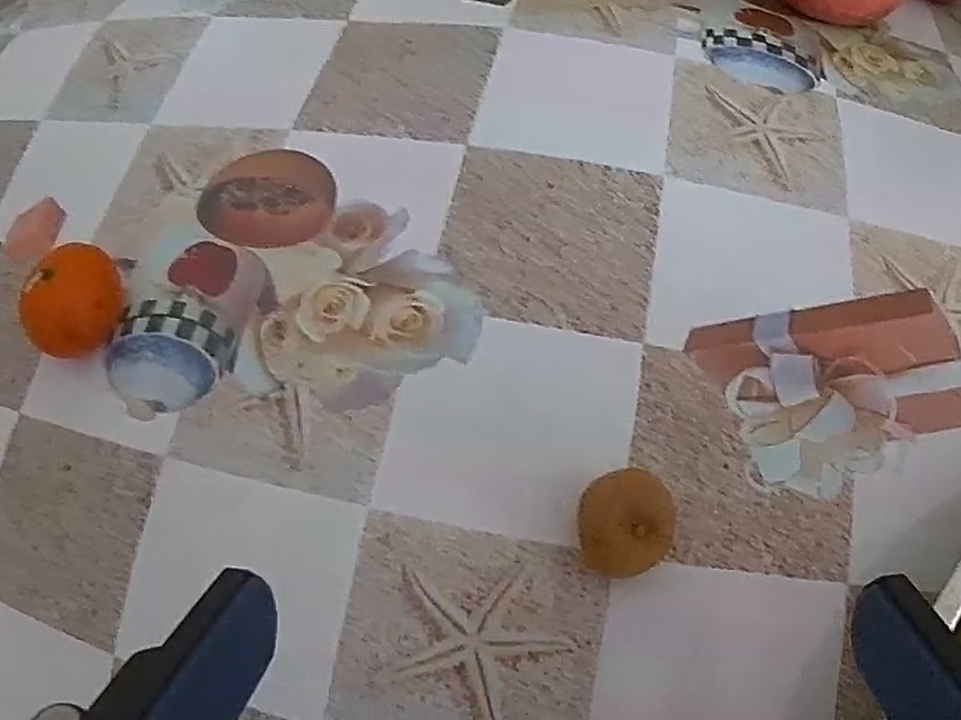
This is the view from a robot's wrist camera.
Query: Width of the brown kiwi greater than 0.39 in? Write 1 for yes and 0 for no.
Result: 1
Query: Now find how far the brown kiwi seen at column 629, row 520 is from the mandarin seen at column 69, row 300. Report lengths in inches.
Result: 7
